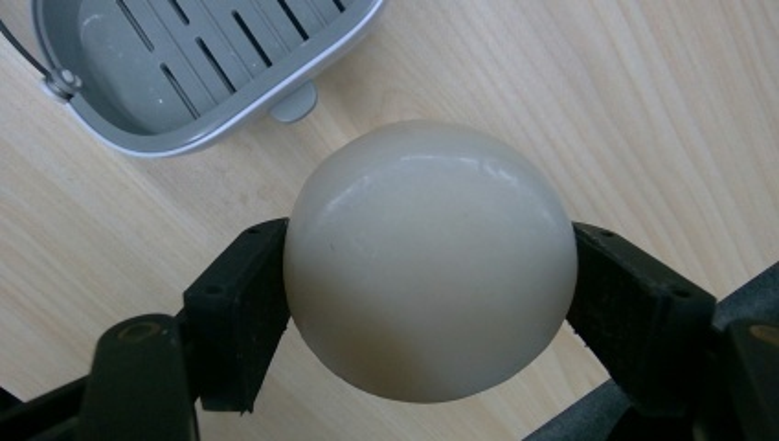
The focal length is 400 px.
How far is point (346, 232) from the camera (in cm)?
7.3
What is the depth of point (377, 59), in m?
0.186
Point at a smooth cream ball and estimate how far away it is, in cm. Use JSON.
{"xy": [430, 245], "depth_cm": 7.3}
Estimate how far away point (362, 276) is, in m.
0.075
